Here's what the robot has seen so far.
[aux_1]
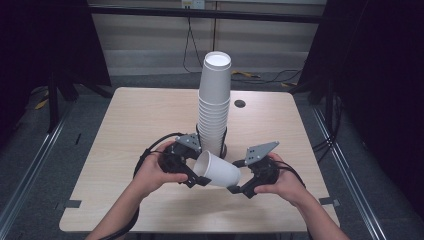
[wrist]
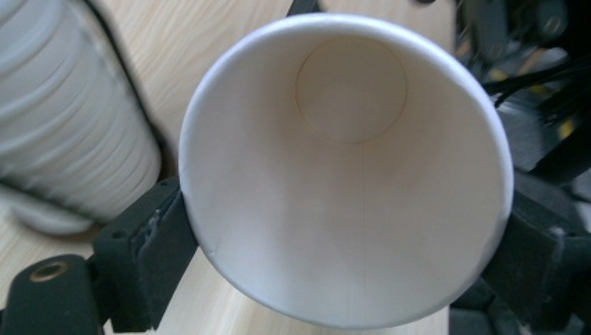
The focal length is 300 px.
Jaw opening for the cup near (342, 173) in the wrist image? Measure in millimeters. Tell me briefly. 78 mm, roughly.
